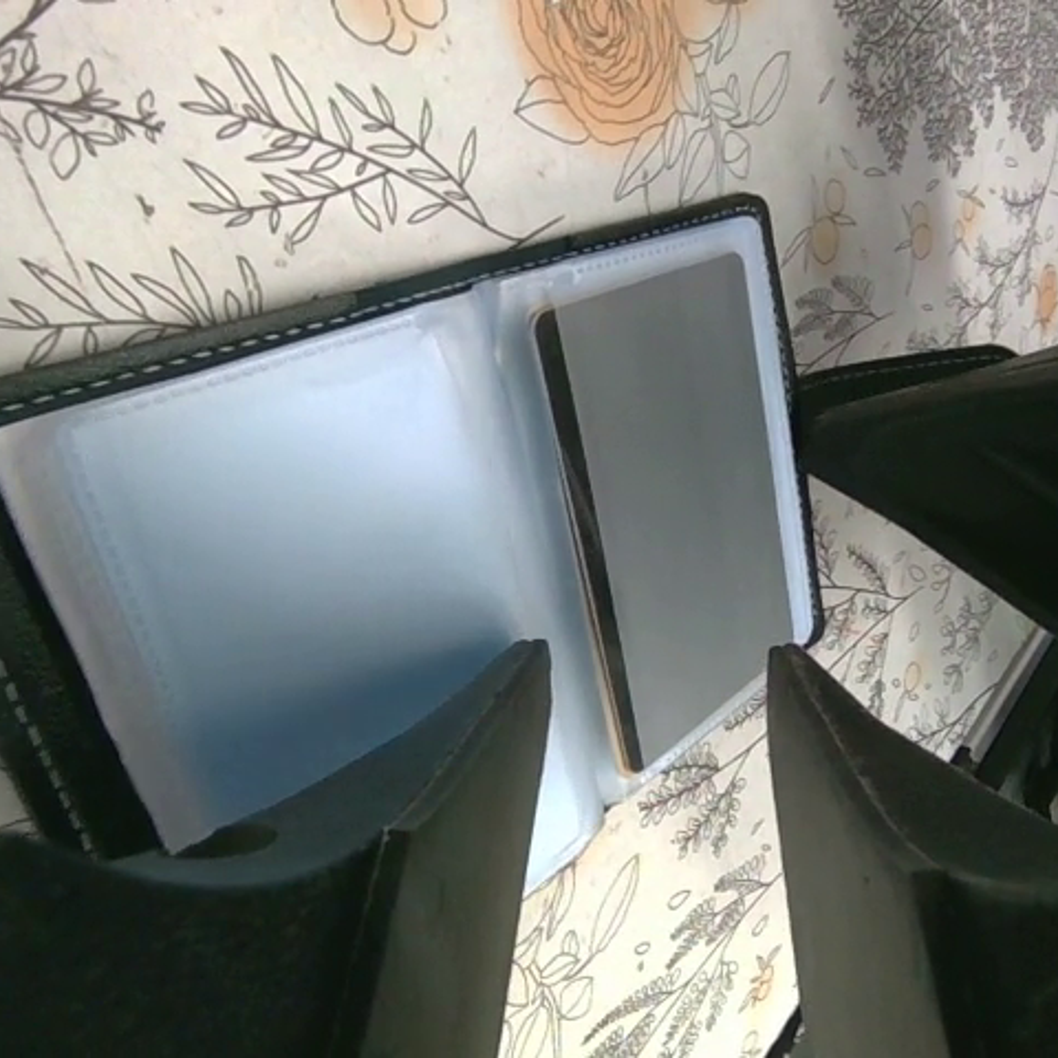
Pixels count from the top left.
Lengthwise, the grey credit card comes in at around 84 millimeters.
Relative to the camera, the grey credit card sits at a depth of 165 millimeters.
